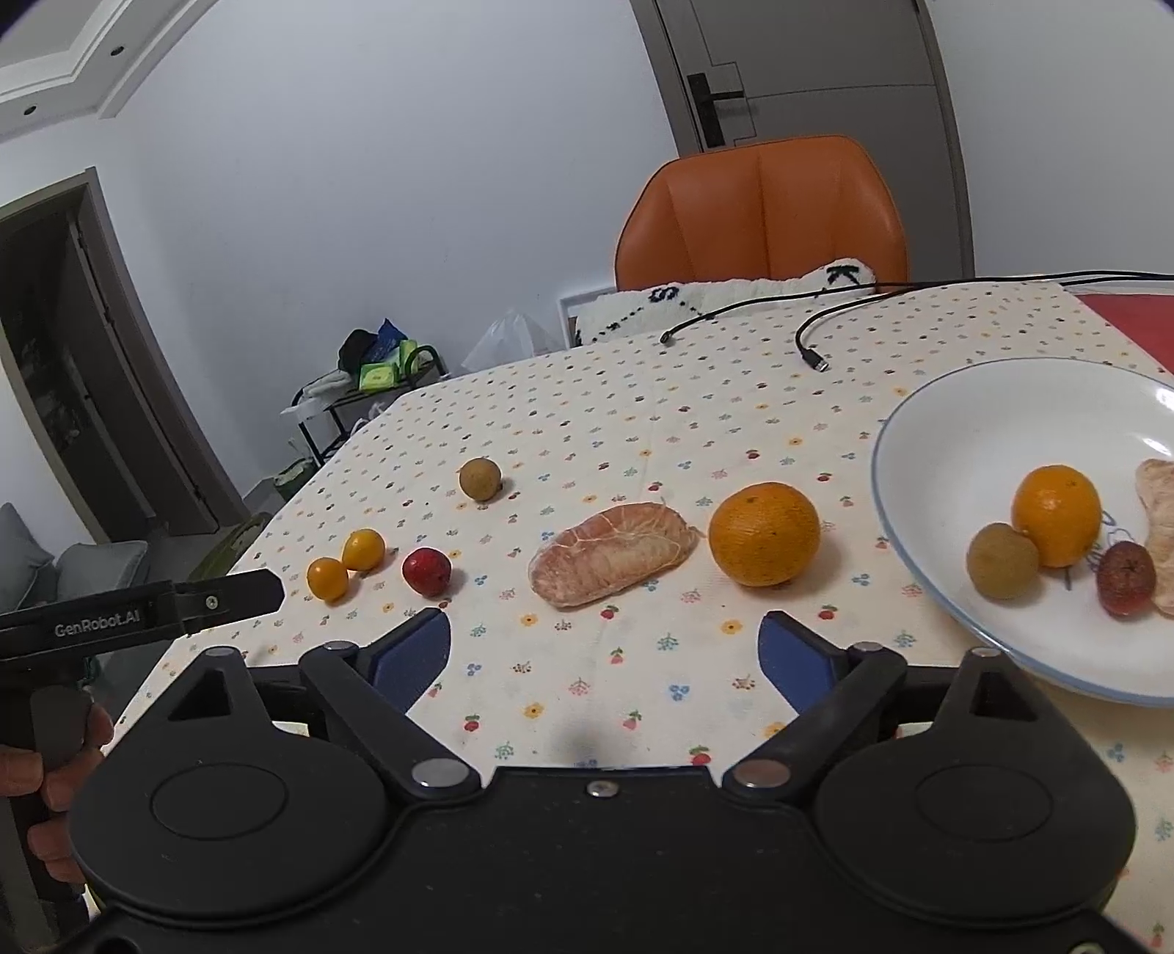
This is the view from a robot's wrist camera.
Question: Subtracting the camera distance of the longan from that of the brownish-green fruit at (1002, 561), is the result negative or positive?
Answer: negative

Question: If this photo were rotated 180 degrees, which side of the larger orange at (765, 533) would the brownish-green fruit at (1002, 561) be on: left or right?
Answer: left

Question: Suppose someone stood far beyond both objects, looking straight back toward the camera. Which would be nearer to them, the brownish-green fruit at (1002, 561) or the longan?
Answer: the longan

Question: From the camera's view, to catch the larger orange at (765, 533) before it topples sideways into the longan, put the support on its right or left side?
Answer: left

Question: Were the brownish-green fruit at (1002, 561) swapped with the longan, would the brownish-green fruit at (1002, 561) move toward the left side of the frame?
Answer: yes

